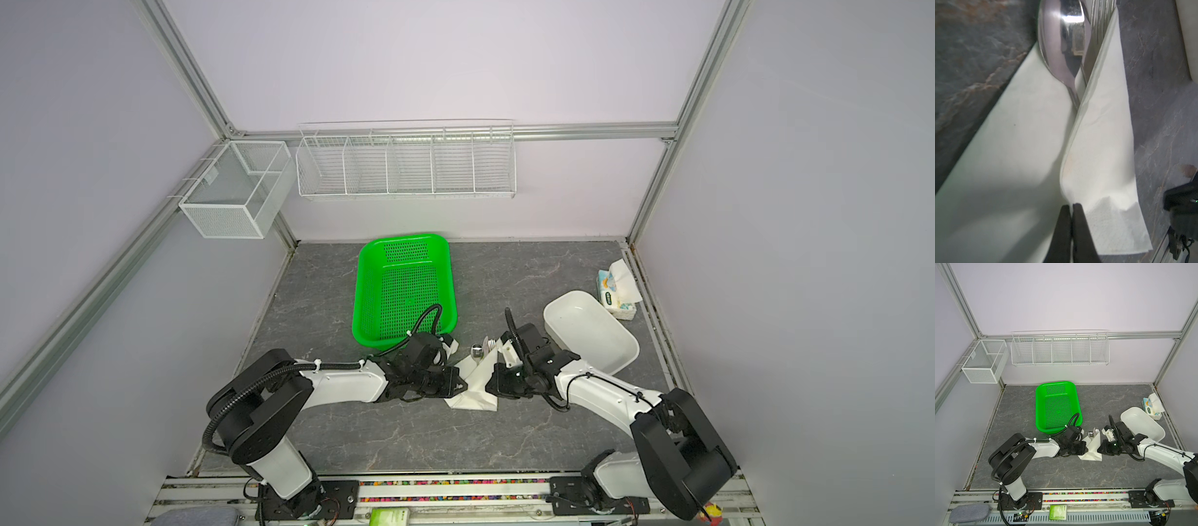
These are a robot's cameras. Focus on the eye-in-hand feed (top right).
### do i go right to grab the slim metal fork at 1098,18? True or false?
True

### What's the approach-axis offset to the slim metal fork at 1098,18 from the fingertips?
68 millimetres

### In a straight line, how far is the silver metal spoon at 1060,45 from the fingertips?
97 millimetres

